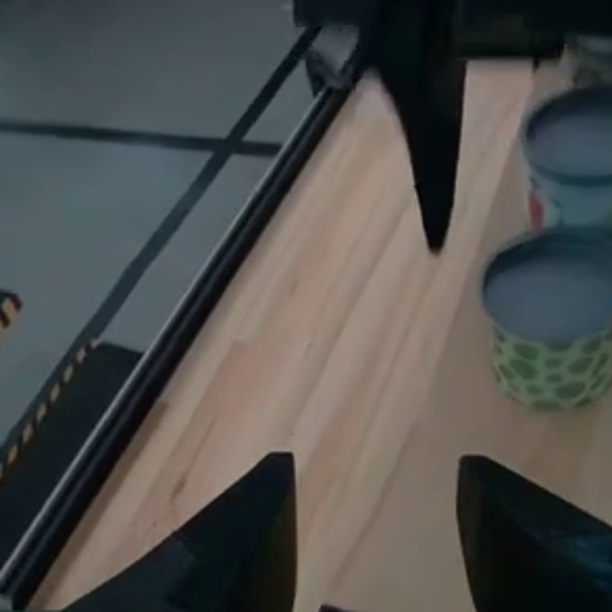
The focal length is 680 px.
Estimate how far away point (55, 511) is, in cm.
52.4
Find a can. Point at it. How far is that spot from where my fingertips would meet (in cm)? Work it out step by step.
Where the fingertips would meet: pixel (389, 492), depth ~ 11.0 cm
Can: pixel (552, 296), depth ~ 29.0 cm
Ahead = object depth - fingertip depth = 29.0 - 11.0 = 18.0 cm
Right of the fingertips ~ 8.7 cm
Down from the fingertips ~ -5.3 cm
Straight-line distance = sqrt(ahead**2 + right**2 + down**2) = sqrt(18.0**2 + 8.7**2 + (-5.3)**2) = 20.7 cm
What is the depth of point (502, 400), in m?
0.327
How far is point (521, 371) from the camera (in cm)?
30.3
